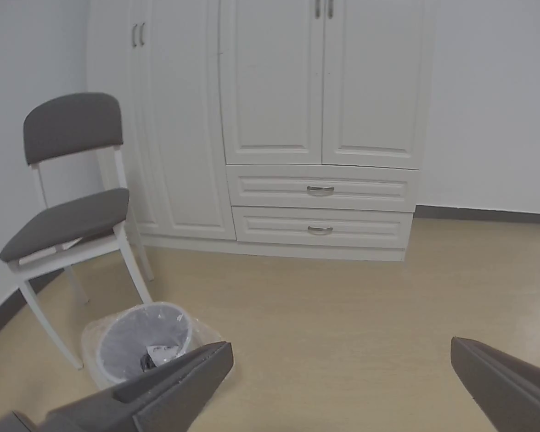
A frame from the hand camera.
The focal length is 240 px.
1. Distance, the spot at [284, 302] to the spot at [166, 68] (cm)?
106.1 centimetres
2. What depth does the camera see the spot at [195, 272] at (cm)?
110.7 centimetres
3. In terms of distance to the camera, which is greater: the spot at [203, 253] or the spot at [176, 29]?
the spot at [203, 253]
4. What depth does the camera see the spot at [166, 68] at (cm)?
92.1 centimetres
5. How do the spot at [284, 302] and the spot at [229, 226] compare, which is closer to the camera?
the spot at [284, 302]
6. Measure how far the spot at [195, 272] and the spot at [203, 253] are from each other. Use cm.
16.0 centimetres
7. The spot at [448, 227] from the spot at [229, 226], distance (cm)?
131.3 centimetres
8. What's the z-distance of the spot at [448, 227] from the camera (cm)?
122.5 centimetres
